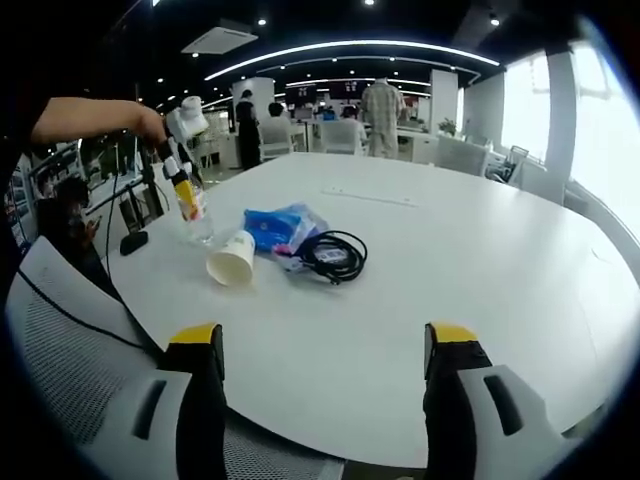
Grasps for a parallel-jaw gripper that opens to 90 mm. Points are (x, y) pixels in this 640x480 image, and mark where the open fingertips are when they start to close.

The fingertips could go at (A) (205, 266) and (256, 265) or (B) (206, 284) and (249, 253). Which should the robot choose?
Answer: A

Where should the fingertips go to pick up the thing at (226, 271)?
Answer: [[204, 268], [257, 260]]

